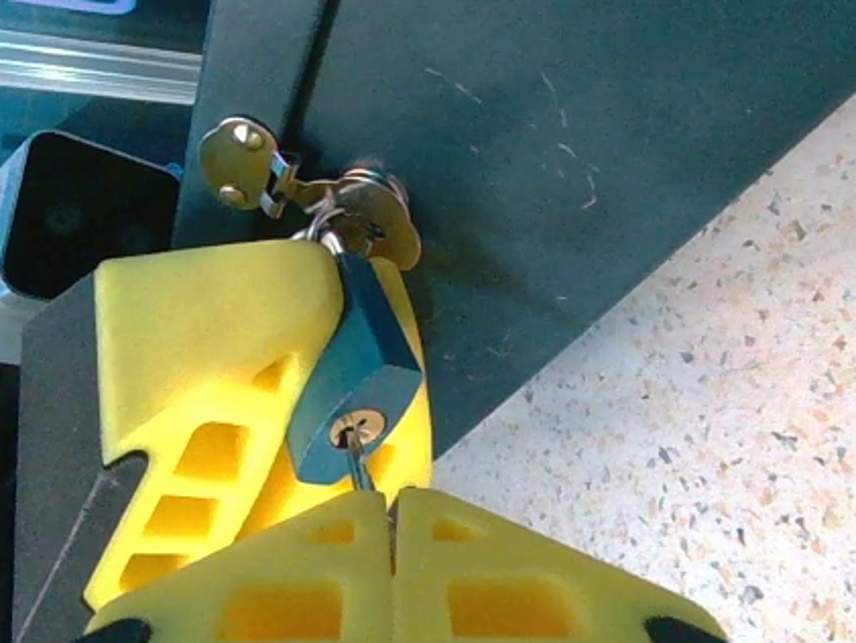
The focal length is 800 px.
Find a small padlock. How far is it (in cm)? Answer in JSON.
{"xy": [364, 381], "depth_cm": 10.2}
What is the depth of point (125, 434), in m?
0.102
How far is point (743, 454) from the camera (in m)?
0.177
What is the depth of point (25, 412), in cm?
13.2
